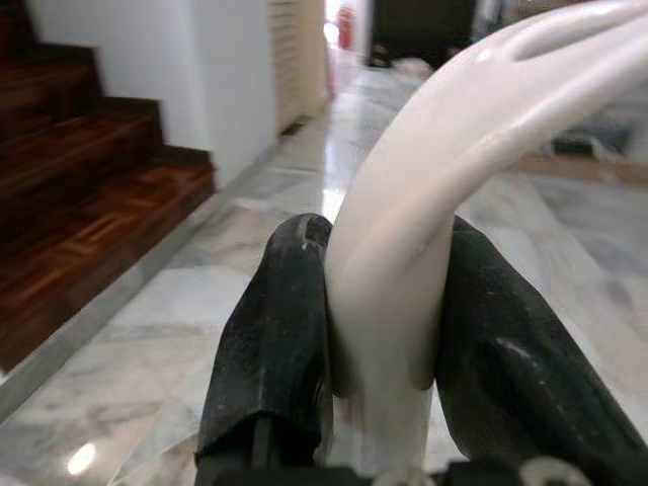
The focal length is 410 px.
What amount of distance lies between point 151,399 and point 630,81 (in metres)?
1.003

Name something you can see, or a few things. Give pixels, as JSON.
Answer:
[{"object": "dustpan handle", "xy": [405, 262]}]

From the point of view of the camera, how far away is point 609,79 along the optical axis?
0.281ft

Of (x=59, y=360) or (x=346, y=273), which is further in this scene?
(x=59, y=360)

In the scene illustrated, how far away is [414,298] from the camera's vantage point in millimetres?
62

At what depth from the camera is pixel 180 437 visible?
0.838 metres

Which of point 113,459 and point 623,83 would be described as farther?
point 113,459

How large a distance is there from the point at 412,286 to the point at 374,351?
0.53 inches

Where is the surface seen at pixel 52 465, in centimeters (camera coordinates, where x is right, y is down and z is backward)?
(-52.7, 44.2, -79.9)

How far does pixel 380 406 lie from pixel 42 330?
3.438 ft

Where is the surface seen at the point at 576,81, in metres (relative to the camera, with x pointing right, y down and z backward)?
(0.053, -0.033, -0.086)

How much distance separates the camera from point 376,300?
6.2 cm

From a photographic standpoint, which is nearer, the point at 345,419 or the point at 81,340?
the point at 345,419

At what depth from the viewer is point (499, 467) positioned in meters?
0.074

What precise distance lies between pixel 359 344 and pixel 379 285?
1.2 cm

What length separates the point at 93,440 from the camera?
2.726ft

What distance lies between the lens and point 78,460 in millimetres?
806

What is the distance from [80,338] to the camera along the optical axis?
100.0 centimetres
